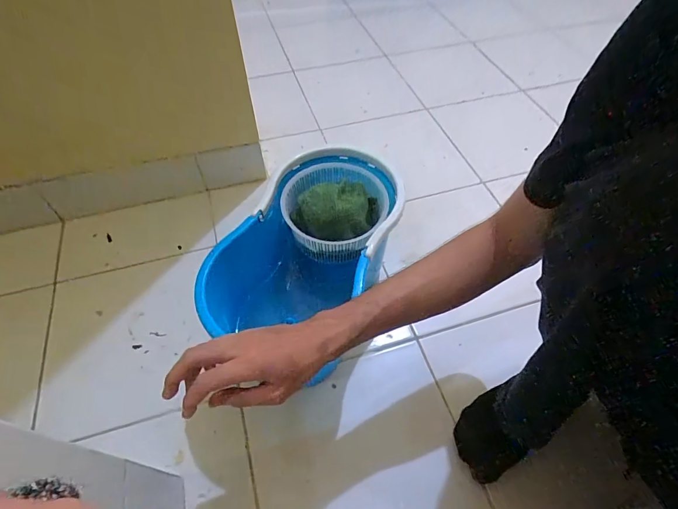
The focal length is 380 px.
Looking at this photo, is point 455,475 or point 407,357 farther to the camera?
point 407,357

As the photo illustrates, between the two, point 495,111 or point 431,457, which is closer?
point 431,457

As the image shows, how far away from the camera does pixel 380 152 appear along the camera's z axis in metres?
0.929

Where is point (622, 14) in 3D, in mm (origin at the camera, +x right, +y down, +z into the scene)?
(1185, -1002, 1602)

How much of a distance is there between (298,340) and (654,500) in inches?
14.78

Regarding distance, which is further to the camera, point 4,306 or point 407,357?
point 4,306

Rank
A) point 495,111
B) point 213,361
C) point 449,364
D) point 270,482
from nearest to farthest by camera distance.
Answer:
point 213,361 < point 270,482 < point 449,364 < point 495,111

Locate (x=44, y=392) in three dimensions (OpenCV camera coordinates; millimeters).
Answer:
(-440, 205, 573)

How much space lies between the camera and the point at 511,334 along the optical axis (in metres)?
0.632

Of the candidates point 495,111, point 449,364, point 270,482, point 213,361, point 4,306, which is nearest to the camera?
point 213,361

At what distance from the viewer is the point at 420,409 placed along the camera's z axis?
57.6 cm

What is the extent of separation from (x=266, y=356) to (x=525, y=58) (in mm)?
1663

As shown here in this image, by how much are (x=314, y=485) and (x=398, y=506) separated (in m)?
0.116

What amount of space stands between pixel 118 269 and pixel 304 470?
0.491m

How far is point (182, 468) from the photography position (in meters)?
0.527

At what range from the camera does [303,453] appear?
54.5cm

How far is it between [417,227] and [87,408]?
0.681m

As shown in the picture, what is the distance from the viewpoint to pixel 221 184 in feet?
2.751

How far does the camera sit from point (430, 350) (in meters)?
0.631

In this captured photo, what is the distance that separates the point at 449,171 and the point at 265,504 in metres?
0.816

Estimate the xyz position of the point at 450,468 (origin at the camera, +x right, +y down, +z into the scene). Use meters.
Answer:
(0.155, 0.295, 0.531)

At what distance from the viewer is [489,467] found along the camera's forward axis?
0.503 m

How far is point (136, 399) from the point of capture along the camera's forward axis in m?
0.597
